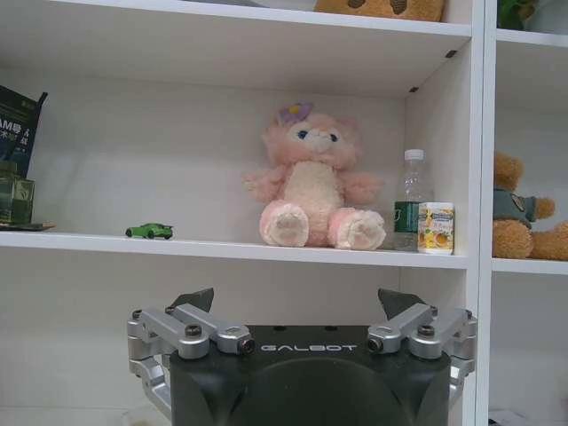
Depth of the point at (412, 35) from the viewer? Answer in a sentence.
The distance between the lens and the point at (412, 35) is 51.9 centimetres.

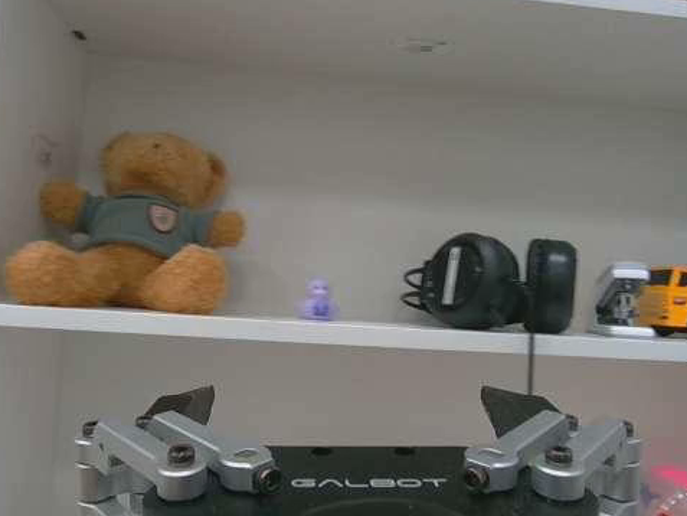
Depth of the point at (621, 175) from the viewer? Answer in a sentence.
The distance between the lens and the point at (621, 175) is 81.2 centimetres.

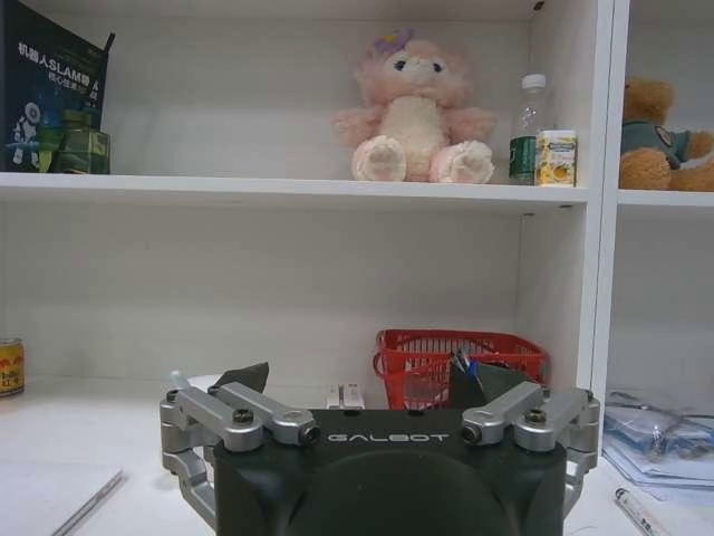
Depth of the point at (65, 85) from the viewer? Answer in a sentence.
The distance between the lens and the point at (65, 85) is 72.1 centimetres.

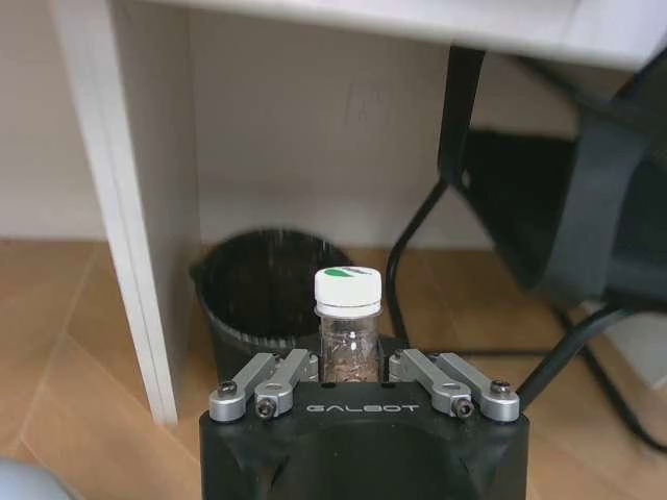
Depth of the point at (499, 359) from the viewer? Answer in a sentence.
The distance between the lens and the point at (499, 359) is 89.9 centimetres.

